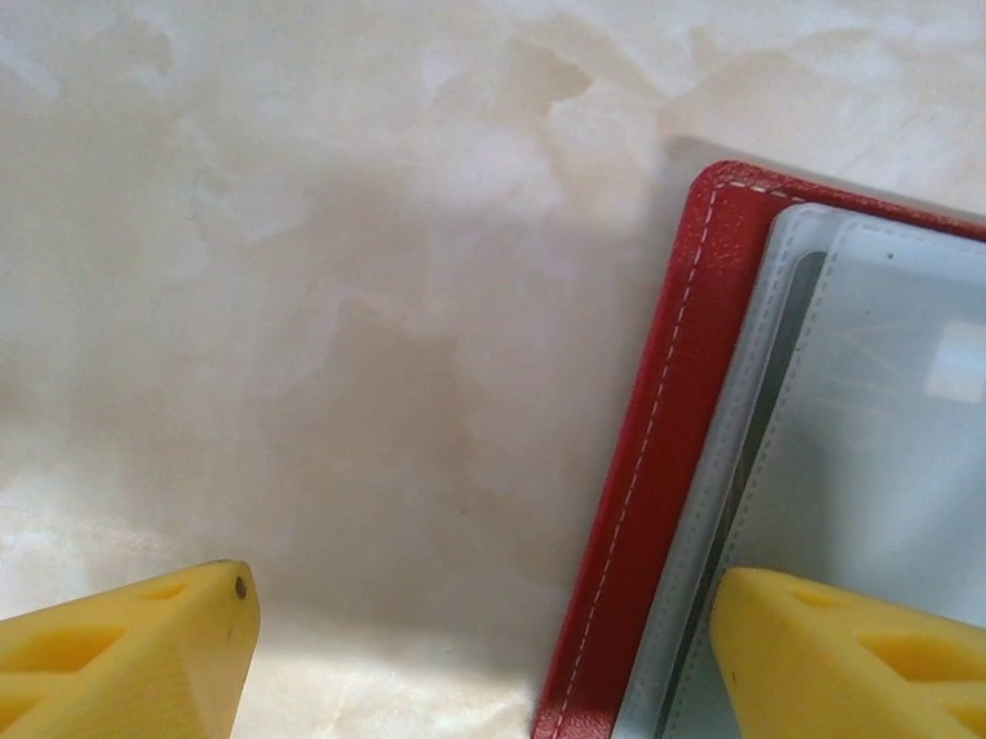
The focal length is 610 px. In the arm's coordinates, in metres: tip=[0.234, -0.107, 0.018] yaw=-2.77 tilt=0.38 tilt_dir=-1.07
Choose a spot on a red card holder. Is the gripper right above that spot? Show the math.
Red card holder: at (734, 200)
Spot straight below the gripper: (491, 568)
Error right in the image ≈ 0.035 m
Error up in the image ≈ 0.060 m
Image right, in the arm's axes = (cos(yaw), sin(yaw)) = (cos(-2.77), sin(-2.77)) = (-0.932, -0.363)
Image up, in the arm's axes = (-sin(yaw), cos(yaw)) = (0.363, -0.932)
Move = error right · image right + error up · image up = 0.035 · (-0.932, -0.363) + 0.060 · (0.363, -0.932) = (-0.011, -0.069) m
New position = tip + move = (0.234, -0.107) + (-0.011, -0.069) = (0.223, -0.176) m
Length of the move = √((-0.011)² + (-0.069)²) = 0.070 m
Lined up (within 0.02 m)? 0.070 ≥ 0.02, so no
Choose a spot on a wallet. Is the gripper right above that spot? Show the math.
Wallet: at (803, 431)
Spot straight below the gripper: (491, 568)
Error right in the image ≈ 0.047 m
Error up in the image ≈ 0.026 m
Image right, in the arm's axes = (cos(yaw), sin(yaw)) = (cos(-2.77), sin(-2.77)) = (-0.932, -0.363)
Image up, in the arm's axes = (-sin(yaw), cos(yaw)) = (0.363, -0.932)
Move = error right · image right + error up · image up = 0.047 · (-0.932, -0.363) + 0.026 · (0.363, -0.932) = (-0.034, -0.041) m
New position = tip + move = (0.234, -0.107) + (-0.034, -0.041) = (0.200, -0.148) m
Length of the move = √((-0.034)² + (-0.041)²) = 0.053 m
Lined up (within 0.02 m)? 0.053 ≥ 0.02, so no
